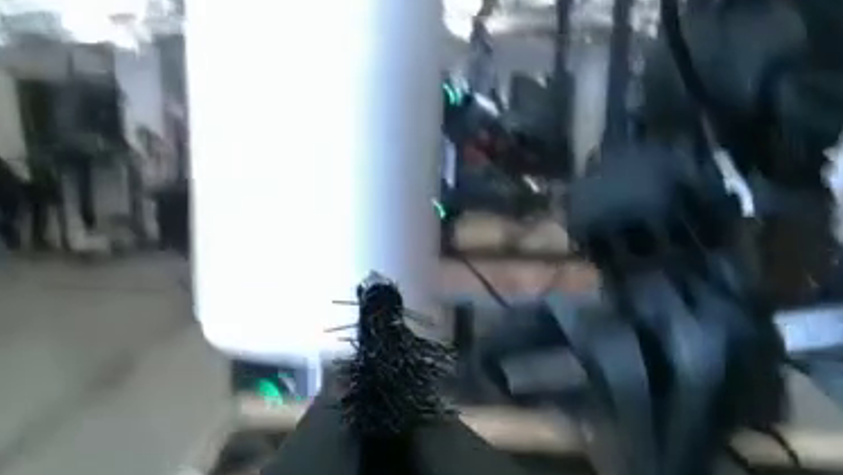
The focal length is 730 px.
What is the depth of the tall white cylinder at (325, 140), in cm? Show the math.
Actual size ≈ 14.7 cm
Endpoints: (190, 140), (437, 140)
Size in pixels = 437 - 190 = 247 px
Distance = focal length · actual size / size in pixels = 730 · 14.7 / 247 = 43.4 cm
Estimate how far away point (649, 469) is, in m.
0.28
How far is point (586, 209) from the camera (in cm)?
30.7
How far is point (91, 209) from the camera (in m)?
4.53
